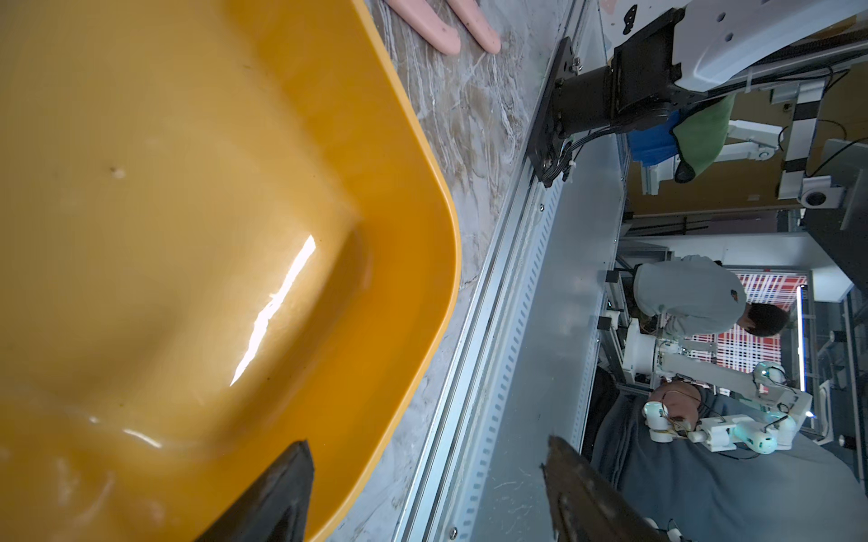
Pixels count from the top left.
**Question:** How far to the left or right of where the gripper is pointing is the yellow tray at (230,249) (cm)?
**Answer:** 8.6 left

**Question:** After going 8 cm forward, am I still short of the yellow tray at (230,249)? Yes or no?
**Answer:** no

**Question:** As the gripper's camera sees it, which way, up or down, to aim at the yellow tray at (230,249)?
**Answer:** up

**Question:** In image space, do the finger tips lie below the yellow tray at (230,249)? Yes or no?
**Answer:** yes

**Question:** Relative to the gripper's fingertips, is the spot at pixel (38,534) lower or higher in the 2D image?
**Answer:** lower

